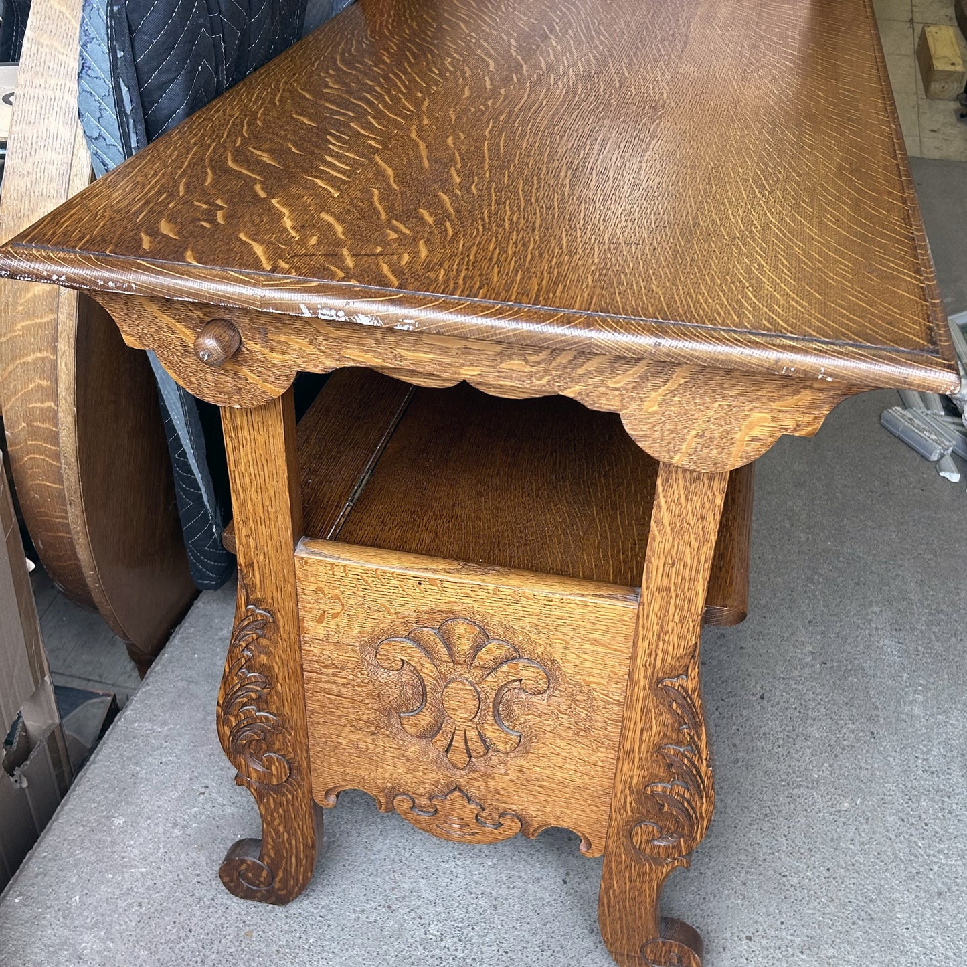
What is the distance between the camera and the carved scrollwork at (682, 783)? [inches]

57.1 in

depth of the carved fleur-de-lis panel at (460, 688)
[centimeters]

147.9 cm

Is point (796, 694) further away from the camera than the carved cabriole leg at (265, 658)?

Yep

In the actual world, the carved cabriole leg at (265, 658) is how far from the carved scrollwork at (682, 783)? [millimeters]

419 mm

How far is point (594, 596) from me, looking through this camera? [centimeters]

140.0 cm

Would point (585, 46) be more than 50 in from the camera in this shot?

Yep

